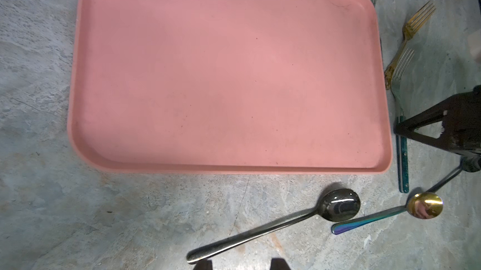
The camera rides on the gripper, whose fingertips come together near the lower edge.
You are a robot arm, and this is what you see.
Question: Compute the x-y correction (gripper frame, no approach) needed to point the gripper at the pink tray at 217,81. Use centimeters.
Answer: 2.6cm left, then 6.8cm up

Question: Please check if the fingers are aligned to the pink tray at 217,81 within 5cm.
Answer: nope

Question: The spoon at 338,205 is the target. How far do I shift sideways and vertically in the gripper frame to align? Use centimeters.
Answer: 11.3cm right, then 5.6cm down

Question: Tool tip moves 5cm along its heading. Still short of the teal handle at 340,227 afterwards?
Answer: yep

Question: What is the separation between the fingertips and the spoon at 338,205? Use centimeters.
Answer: 16.8cm

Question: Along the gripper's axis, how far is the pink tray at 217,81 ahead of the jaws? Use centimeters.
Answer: 15.1cm

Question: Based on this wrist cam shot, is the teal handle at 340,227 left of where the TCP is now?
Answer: nope

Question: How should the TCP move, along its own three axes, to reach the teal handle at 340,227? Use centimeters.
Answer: 12.4cm right, then 9.0cm down, then 11.3cm forward

